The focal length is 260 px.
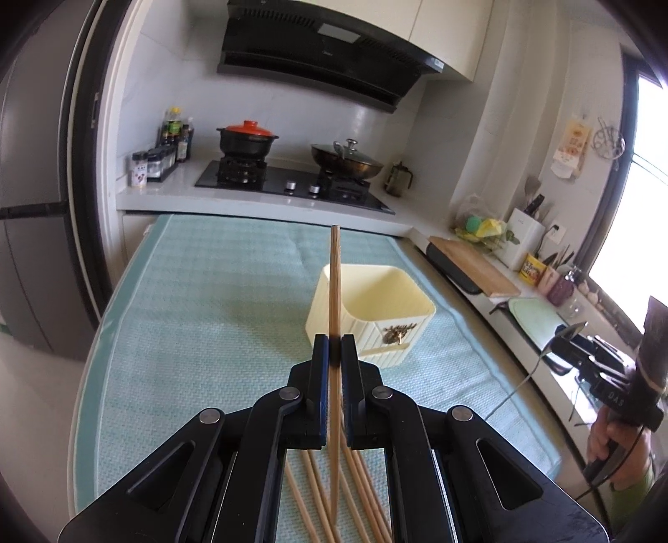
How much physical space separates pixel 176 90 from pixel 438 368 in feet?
4.636

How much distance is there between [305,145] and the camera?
1.179m

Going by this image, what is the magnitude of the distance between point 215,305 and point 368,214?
0.644m

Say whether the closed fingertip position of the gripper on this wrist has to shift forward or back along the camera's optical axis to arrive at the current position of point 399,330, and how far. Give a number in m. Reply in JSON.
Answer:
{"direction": "forward", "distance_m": 0.215}

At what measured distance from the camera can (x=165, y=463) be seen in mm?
40

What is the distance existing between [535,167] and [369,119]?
0.874 metres

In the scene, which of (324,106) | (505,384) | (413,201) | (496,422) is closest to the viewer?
(496,422)

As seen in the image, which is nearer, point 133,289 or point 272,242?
point 133,289

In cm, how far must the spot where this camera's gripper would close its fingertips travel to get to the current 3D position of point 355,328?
19.0

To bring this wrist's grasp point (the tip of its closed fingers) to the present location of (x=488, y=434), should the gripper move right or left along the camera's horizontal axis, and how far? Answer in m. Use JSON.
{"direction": "right", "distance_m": 0.041}

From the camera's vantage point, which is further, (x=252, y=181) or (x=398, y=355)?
(x=252, y=181)

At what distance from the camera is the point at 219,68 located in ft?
2.485

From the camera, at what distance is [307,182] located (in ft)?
3.418

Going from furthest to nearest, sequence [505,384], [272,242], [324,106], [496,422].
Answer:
[324,106] → [272,242] → [505,384] → [496,422]

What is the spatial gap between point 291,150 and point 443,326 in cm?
107.5

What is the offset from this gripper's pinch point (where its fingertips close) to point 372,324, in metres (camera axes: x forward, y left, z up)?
(0.184, -0.051, -0.024)

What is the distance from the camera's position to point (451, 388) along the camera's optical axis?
0.410 m

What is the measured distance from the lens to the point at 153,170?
64.9 centimetres

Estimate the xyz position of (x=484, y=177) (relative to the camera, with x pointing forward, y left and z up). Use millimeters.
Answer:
(988, -710, 463)

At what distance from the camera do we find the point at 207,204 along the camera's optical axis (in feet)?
2.181

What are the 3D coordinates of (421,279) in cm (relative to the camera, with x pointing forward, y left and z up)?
(72.8, -26.2, -0.9)

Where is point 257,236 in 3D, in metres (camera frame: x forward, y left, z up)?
(0.659, 0.197, 0.106)

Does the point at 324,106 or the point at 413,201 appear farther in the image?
the point at 413,201

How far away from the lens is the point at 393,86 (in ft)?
3.140

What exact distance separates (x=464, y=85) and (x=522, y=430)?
1.337m

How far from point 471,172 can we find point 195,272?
1116 millimetres

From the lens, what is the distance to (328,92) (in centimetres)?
103.7
